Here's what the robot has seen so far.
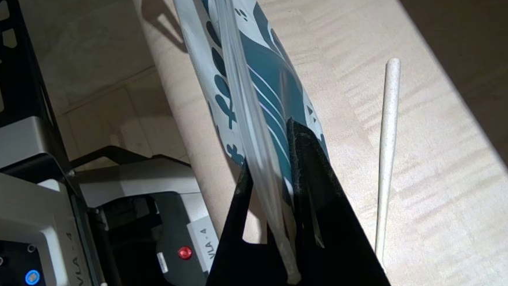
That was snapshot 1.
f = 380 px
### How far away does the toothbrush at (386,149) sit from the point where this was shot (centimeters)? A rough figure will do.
That's 28 cm.

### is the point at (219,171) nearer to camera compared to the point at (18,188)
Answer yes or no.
yes

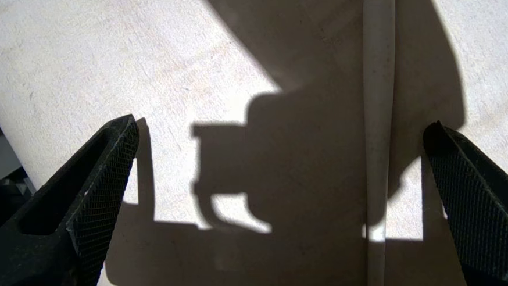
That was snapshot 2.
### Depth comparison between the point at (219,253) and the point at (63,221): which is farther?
The point at (219,253) is deeper.

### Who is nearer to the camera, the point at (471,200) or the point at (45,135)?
It's the point at (471,200).

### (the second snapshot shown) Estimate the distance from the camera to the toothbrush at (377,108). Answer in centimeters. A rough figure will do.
I'd estimate 13 cm.

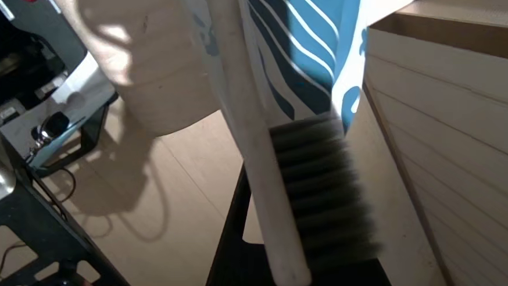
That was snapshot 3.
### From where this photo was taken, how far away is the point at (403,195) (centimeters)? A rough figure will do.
I'd say 133 cm.

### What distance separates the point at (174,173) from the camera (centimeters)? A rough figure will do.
It's roughly 107 cm from the lens.

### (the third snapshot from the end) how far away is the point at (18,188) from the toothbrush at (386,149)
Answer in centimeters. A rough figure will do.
33 cm or so.

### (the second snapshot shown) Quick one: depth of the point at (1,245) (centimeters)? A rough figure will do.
I'd estimate 7 cm.

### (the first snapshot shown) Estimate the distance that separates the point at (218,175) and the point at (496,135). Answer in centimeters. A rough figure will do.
I'd say 21 cm.

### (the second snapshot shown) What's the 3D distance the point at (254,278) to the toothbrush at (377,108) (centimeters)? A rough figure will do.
I'd say 7 cm.

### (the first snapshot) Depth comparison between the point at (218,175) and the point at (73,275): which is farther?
The point at (73,275), I'd say.

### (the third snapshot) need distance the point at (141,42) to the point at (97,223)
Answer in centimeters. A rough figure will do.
Around 99 cm, point to point.

